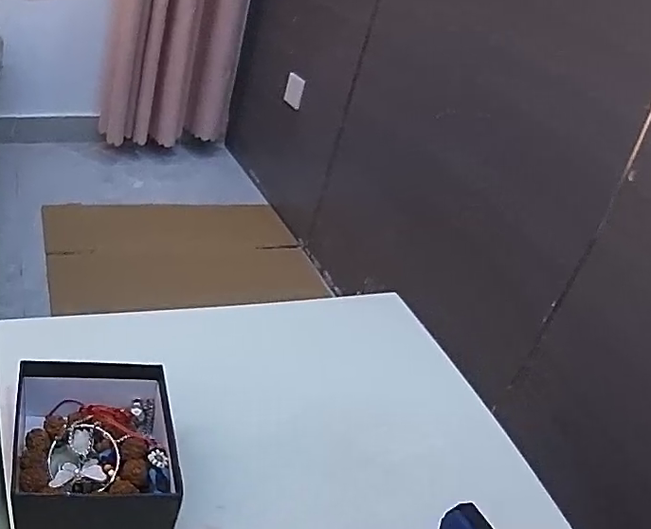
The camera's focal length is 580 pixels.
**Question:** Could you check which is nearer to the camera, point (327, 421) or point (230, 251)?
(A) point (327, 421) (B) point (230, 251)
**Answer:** A

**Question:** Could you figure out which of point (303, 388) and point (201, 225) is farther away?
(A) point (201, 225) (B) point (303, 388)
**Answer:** A

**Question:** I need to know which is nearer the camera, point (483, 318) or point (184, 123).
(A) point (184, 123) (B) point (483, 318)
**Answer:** B

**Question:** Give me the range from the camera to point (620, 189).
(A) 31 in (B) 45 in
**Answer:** A

